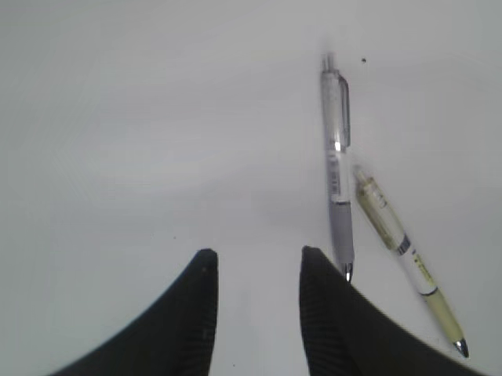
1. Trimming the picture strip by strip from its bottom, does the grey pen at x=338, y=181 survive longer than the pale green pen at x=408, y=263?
yes
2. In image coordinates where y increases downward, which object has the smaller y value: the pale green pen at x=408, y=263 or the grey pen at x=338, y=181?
the grey pen
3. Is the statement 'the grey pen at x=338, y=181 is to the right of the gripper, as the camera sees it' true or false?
true
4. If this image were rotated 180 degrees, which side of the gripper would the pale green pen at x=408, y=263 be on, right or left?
left
